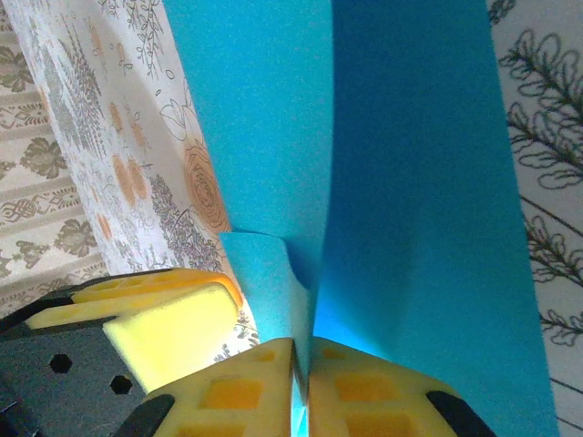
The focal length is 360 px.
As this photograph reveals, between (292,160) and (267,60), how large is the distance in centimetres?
2.6

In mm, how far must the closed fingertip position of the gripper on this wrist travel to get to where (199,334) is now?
39

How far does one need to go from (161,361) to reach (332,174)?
0.247 feet

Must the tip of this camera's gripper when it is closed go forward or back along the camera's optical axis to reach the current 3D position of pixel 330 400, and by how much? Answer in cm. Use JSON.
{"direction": "back", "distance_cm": 3.3}

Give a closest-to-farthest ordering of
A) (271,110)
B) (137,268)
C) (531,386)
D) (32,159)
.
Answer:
(531,386) → (271,110) → (137,268) → (32,159)

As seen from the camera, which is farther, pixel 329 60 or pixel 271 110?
pixel 271 110

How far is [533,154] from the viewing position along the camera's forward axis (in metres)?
0.050

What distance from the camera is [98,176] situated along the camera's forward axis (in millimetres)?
346

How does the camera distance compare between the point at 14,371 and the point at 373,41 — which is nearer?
the point at 373,41

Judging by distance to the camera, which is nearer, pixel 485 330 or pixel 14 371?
pixel 485 330

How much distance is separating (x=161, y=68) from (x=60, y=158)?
567mm

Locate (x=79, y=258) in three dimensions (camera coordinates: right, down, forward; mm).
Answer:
(-374, 70, 615)

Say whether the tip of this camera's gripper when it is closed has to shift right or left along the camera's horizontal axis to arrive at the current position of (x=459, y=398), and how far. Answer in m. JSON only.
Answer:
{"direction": "right", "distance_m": 0.027}

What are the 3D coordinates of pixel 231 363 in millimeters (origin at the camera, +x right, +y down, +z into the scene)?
(-13, 31, 75)

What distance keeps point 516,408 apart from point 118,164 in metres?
0.265

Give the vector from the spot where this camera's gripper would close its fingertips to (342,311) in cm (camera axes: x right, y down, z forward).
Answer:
(1.2, -0.9, 0.6)

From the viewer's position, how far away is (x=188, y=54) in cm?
12.0

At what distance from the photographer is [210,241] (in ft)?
0.536

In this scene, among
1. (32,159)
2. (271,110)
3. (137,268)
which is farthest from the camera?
(32,159)

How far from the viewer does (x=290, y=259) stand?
0.109 meters

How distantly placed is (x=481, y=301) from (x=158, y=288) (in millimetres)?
105

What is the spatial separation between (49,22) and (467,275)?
0.359m

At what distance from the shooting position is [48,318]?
0.380 ft

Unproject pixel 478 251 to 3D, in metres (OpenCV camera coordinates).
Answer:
(0.032, 0.006, 0.062)

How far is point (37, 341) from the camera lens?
100 millimetres

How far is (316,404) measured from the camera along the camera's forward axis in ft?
0.196

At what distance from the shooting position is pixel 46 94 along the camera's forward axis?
45.4cm
